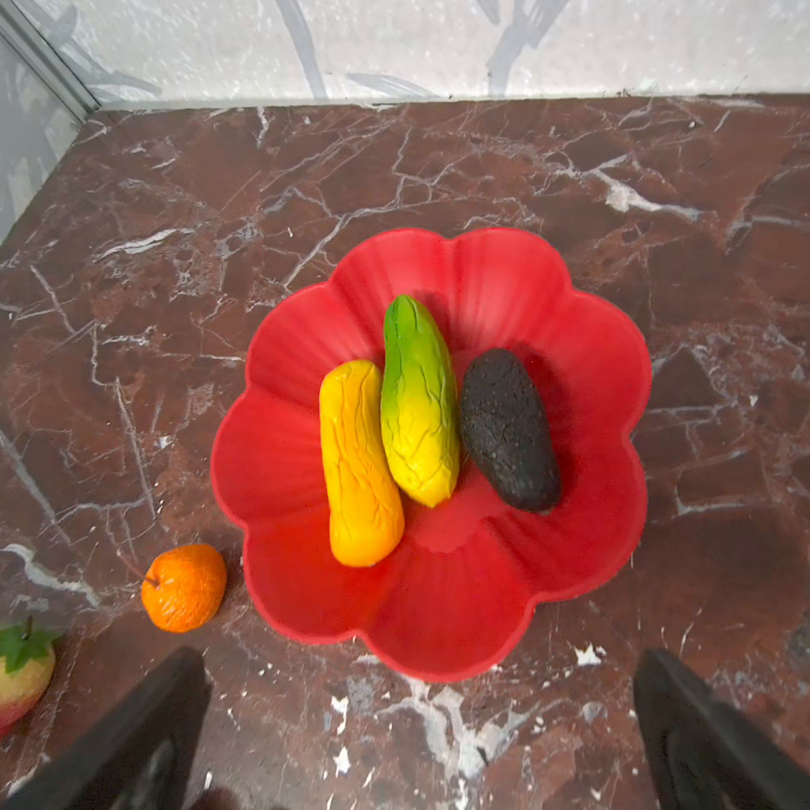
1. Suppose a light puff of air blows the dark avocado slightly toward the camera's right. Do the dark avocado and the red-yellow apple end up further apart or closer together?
Further apart.
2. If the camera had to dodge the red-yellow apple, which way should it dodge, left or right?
Right.
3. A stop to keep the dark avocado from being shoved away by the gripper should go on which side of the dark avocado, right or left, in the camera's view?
Right.
